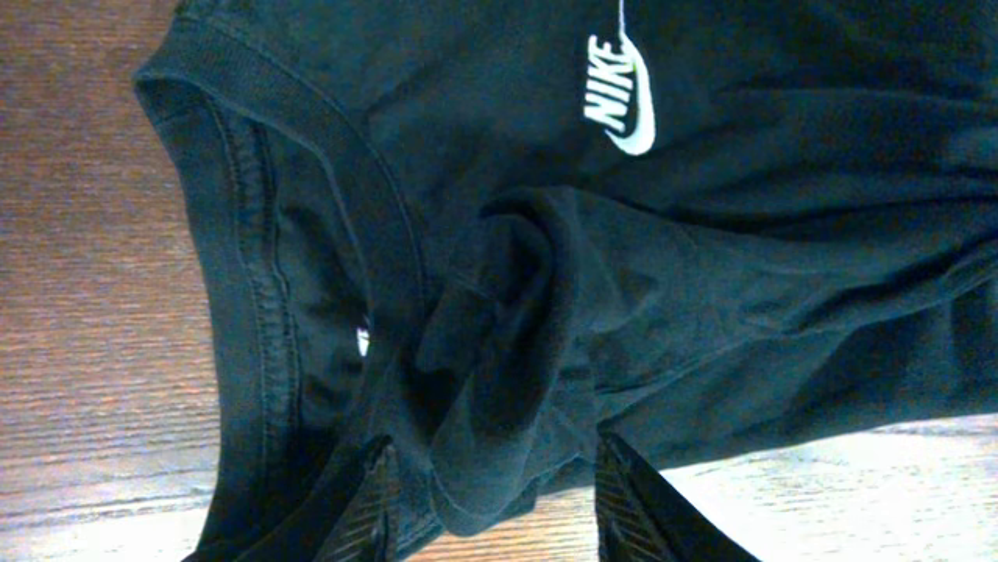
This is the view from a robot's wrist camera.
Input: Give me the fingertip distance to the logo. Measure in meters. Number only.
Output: 0.125
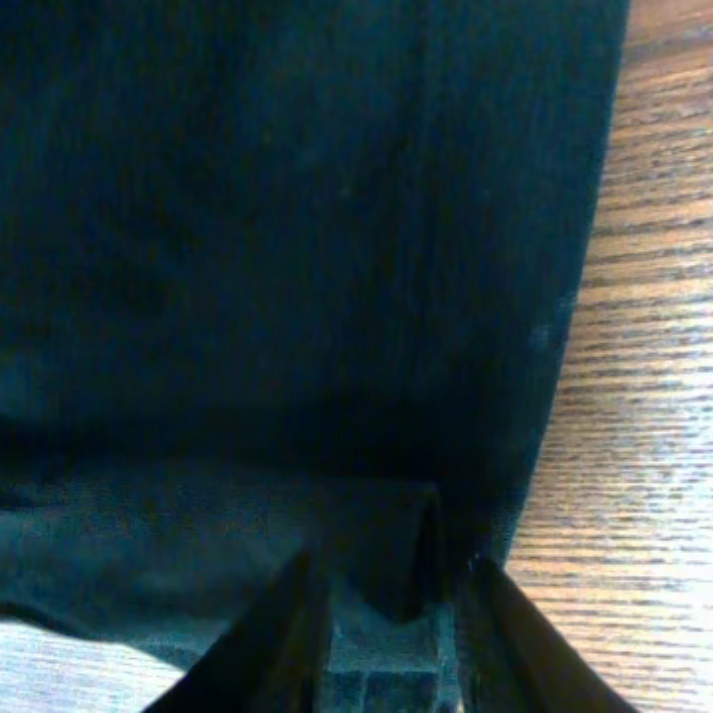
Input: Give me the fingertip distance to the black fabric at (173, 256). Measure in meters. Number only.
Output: 0.060
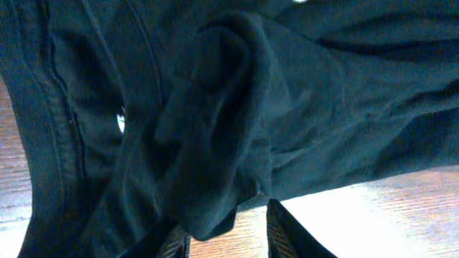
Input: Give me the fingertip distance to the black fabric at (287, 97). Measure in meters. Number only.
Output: 0.068
